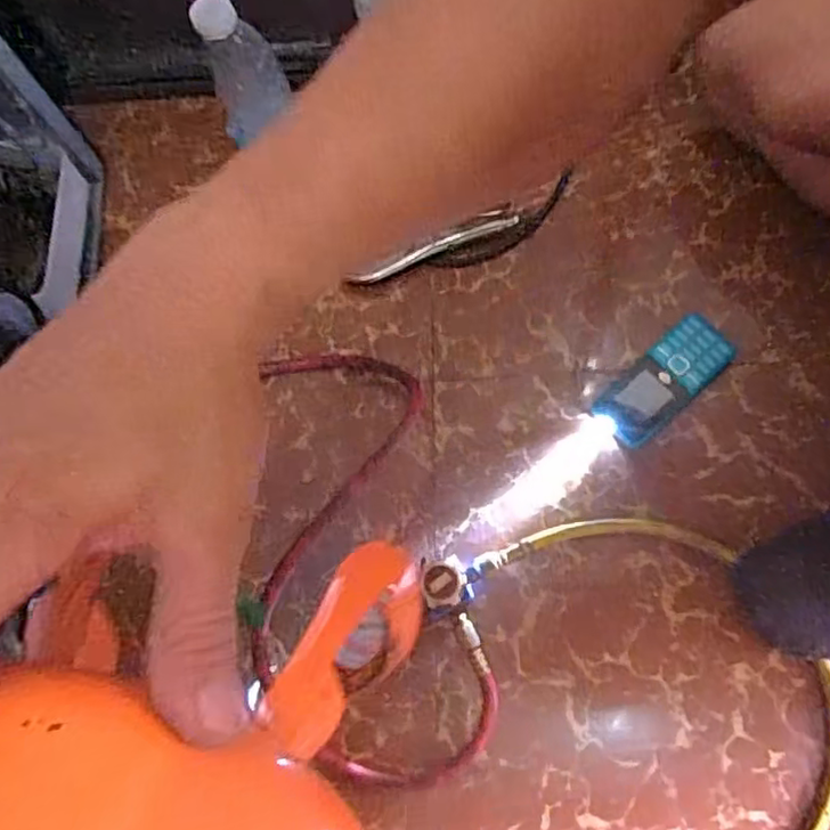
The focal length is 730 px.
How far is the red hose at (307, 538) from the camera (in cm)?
57.9
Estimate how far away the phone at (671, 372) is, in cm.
62.1
